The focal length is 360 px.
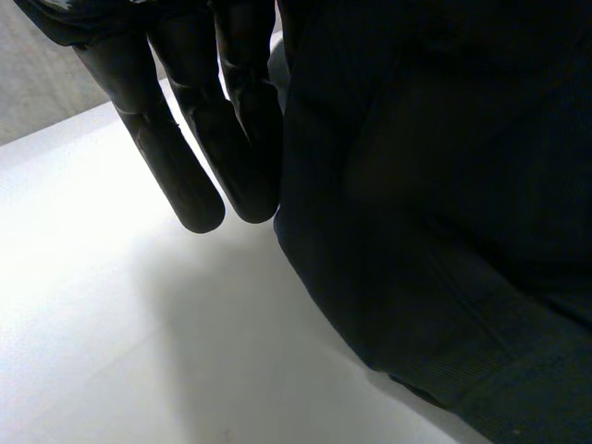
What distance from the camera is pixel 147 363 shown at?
268 mm

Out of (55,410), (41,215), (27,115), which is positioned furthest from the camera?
(27,115)

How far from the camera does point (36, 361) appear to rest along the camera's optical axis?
27.5cm

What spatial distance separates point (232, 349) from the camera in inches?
10.67

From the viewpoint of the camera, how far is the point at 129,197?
391 mm

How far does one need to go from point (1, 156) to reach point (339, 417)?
0.532 metres

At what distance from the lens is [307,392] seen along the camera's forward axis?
246 mm

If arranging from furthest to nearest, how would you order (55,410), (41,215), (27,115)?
(27,115) > (41,215) > (55,410)

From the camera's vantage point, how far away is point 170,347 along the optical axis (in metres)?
0.276

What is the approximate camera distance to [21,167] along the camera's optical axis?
43.6 cm

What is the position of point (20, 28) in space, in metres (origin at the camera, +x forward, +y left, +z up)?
(0.492, 0.376, 0.269)

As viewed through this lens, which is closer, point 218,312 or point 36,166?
point 218,312

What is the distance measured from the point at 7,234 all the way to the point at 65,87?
11.42 inches

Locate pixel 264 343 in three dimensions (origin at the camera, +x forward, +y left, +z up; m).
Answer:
(0.272, 0.025, -0.089)

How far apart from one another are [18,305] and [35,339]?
1.69 inches

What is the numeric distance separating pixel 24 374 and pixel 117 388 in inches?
2.98

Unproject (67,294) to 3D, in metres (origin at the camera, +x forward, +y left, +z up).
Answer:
(0.314, 0.200, -0.061)

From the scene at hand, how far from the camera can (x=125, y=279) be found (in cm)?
32.1

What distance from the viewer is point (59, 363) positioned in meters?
0.273

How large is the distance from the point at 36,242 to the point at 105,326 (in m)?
0.136

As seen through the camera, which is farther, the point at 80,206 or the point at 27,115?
the point at 27,115

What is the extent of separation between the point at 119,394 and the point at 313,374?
13.7 cm

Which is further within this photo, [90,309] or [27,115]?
[27,115]
